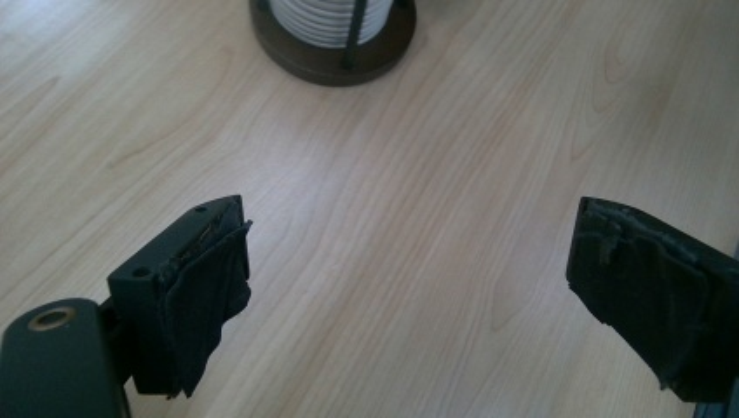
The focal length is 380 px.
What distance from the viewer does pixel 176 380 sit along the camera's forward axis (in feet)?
0.218

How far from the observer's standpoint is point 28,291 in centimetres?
17.9

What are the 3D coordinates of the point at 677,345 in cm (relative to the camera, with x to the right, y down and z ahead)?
(5.3, 2.3, 6.4)

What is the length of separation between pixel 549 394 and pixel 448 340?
64mm

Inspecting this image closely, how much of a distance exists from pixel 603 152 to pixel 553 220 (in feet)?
0.224

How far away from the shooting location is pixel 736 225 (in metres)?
0.260

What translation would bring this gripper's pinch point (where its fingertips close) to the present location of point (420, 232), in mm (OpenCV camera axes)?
(20, 6, 107)

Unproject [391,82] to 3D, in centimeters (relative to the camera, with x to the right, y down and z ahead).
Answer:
(1.4, -8.2, 24.6)

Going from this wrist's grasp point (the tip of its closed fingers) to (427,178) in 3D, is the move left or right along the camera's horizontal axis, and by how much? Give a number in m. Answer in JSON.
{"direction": "right", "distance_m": 0.026}

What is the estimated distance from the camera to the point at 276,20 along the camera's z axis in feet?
0.749

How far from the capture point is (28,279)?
18.1 cm

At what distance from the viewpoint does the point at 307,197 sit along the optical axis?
0.706 feet

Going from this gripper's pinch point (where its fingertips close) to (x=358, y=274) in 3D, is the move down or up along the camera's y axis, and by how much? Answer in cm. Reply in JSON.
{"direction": "down", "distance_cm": 2.8}

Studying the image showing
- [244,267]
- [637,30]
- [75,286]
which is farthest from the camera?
[637,30]

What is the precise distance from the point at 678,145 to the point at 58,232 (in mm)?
393

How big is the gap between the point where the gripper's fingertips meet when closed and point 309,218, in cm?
10.7

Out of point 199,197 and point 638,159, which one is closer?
point 199,197

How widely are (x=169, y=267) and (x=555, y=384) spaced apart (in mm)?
218

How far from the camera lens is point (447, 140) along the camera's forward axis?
0.789 ft

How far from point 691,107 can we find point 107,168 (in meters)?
0.396

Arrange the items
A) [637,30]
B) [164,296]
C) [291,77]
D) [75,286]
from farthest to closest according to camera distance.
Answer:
[637,30] → [291,77] → [75,286] → [164,296]

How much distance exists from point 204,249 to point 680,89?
35.7 centimetres

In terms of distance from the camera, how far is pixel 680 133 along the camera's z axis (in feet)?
0.900

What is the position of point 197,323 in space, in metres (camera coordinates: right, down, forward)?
(-0.033, 0.022, 0.072)

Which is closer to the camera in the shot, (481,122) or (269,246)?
(269,246)

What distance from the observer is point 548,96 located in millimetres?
264

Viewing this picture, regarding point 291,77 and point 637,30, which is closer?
point 291,77
